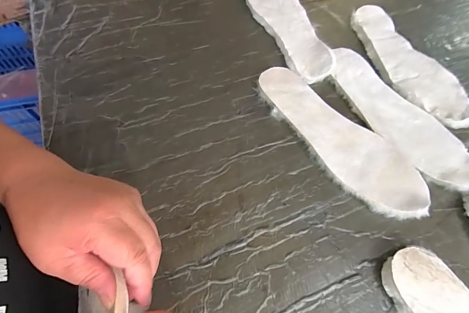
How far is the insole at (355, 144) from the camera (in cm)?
39.2
